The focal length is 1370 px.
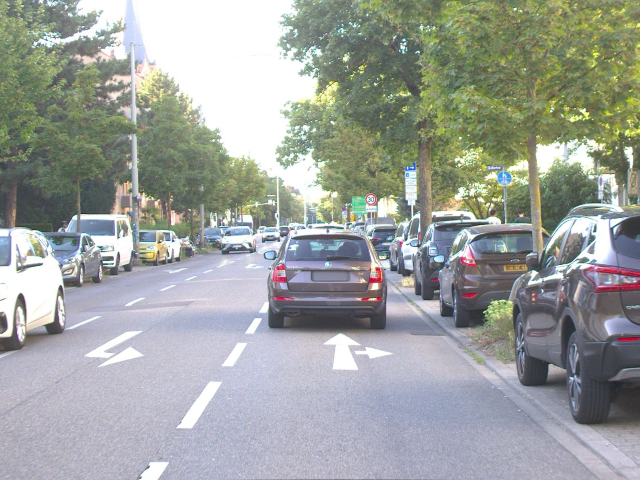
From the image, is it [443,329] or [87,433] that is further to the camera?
[443,329]

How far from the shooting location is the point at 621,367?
9.49 m

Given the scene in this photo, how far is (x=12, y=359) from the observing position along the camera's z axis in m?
15.9

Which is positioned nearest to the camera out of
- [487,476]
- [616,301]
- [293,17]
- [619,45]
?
[487,476]

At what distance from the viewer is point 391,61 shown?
31.9 meters

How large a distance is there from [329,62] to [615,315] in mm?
23988

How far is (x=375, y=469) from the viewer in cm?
843

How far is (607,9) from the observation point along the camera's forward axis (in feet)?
53.9

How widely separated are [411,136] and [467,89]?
52.5 feet

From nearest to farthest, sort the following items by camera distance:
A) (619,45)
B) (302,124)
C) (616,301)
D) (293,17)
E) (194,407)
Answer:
(616,301) < (194,407) < (619,45) < (293,17) < (302,124)

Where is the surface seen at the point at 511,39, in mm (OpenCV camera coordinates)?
(2368, -2464, 16894)

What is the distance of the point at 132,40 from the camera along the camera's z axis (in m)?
60.9

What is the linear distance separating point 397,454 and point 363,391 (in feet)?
11.2

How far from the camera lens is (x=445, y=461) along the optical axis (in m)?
8.68

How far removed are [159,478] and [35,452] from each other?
1355 mm

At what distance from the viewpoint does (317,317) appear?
19.8m

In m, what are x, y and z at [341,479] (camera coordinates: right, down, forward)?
(0.13, 1.40, 8.07)

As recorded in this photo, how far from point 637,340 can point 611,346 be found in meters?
0.19

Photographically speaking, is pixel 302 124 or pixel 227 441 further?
pixel 302 124

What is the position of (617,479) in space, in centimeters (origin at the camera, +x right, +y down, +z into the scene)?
(176, 141, 812)

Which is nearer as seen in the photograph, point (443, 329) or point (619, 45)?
point (619, 45)

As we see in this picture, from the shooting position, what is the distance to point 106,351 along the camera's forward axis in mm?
16242

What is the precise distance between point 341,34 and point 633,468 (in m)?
24.7
